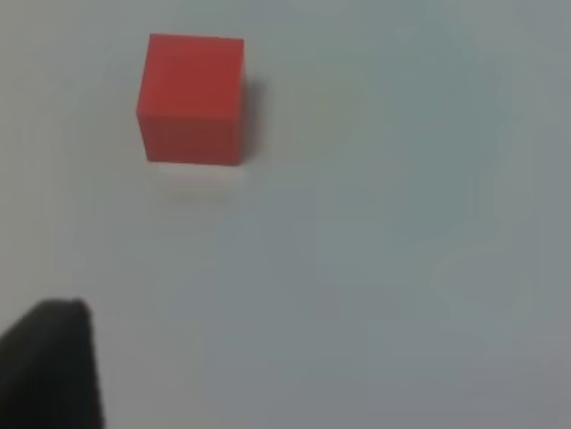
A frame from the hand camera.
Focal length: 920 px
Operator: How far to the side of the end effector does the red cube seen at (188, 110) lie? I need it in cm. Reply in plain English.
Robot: Estimate: 5.4 cm to the left.
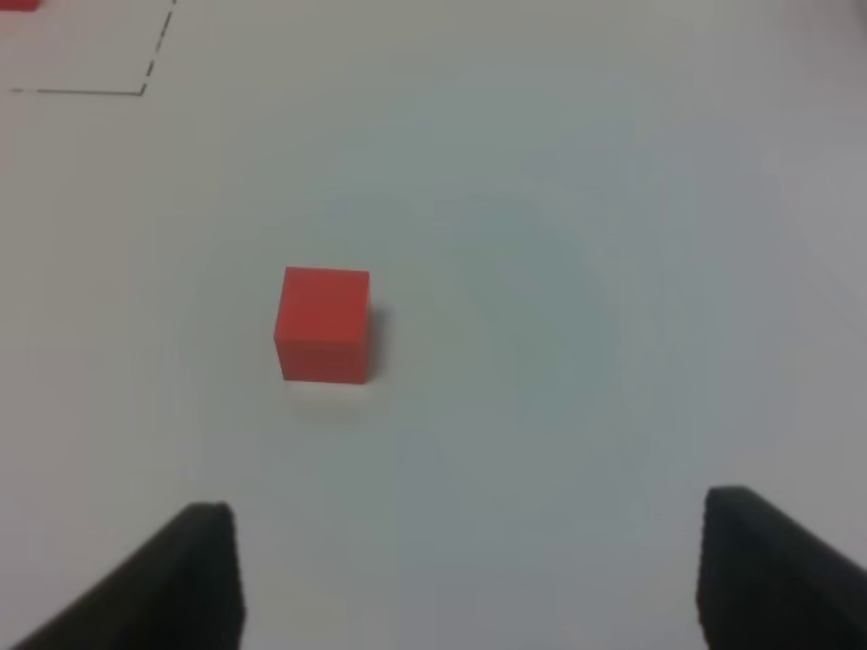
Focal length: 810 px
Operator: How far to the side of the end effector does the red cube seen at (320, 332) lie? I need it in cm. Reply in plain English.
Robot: Estimate: 5.4 cm to the left.
